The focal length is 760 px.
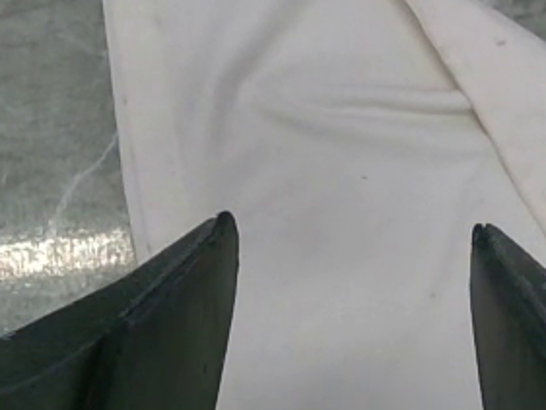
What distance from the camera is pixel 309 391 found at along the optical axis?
1.144ft

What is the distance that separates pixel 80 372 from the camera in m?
0.08

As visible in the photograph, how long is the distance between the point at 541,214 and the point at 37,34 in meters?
0.26

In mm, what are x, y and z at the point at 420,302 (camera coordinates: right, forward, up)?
(71, 363, -46)

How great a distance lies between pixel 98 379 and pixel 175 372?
0.095 feet

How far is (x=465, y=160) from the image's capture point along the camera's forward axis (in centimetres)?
37.7

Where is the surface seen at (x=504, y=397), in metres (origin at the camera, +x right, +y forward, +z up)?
(0.034, 0.109, -0.028)

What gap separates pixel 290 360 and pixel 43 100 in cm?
15.9

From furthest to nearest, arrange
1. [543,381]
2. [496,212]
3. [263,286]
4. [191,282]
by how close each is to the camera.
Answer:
[496,212] > [263,286] > [191,282] > [543,381]

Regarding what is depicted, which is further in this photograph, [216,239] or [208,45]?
[208,45]

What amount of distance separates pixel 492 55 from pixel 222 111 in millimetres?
146

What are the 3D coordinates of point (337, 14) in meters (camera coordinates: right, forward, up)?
(0.033, 0.380, 0.097)

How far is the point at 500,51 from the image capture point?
1.281 feet

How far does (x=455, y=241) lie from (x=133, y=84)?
0.17 metres

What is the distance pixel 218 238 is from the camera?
136 millimetres

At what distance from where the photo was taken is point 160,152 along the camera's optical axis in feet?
1.16

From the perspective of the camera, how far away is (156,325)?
0.10m

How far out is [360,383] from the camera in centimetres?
35.2

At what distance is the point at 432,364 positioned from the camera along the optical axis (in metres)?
0.36

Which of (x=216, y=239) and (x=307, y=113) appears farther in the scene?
(x=307, y=113)

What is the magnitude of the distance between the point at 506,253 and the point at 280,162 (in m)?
0.24

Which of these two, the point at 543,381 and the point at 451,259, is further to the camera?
the point at 451,259

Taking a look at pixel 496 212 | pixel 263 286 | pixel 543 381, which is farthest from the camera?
pixel 496 212
